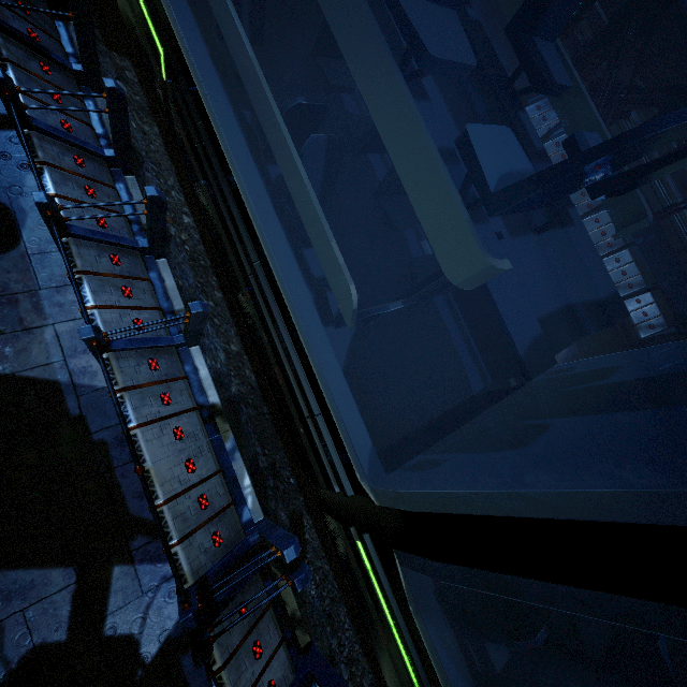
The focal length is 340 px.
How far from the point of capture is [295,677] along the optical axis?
347cm

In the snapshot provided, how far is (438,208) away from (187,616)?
3.18 meters

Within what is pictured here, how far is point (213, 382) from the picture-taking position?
420 cm

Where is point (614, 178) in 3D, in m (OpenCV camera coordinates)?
(1.77, -1.07, 2.24)

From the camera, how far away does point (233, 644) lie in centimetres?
309

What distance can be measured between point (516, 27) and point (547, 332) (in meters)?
2.16

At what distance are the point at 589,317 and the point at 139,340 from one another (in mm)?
3988

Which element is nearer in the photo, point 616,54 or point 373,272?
point 373,272

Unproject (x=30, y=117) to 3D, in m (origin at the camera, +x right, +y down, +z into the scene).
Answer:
(-3.07, -2.22, 3.38)

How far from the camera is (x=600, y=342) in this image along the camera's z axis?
9.42 m

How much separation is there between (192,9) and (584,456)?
19.0ft

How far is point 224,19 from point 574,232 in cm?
323

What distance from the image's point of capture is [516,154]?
192 centimetres

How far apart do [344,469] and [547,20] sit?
147 inches

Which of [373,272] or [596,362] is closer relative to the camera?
[596,362]

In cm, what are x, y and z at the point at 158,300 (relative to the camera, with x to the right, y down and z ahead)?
(-218, -51, 405)

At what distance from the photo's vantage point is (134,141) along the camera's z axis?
5109mm

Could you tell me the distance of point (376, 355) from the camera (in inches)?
149

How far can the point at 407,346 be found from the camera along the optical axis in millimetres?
4023

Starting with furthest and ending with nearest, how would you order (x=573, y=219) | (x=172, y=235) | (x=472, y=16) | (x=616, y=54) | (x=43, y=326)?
1. (x=616, y=54)
2. (x=172, y=235)
3. (x=43, y=326)
4. (x=472, y=16)
5. (x=573, y=219)

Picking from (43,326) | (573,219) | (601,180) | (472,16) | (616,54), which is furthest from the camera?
(616,54)

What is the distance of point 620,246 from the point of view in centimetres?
923

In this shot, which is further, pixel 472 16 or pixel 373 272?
pixel 373 272
